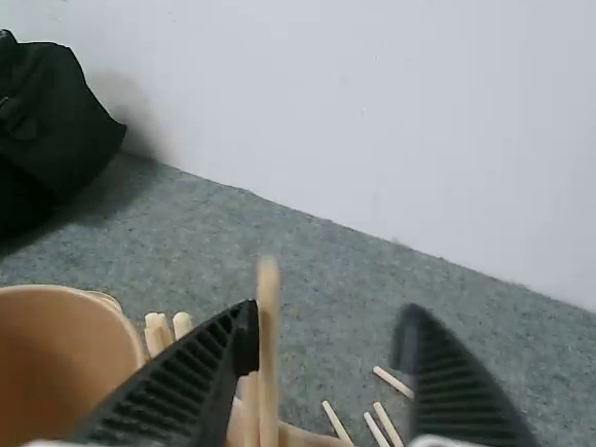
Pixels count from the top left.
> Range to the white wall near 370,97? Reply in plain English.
The depth is 46.8 cm.
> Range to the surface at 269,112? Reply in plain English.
The depth is 53.1 cm.
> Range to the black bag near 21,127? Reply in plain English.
The depth is 49.6 cm.
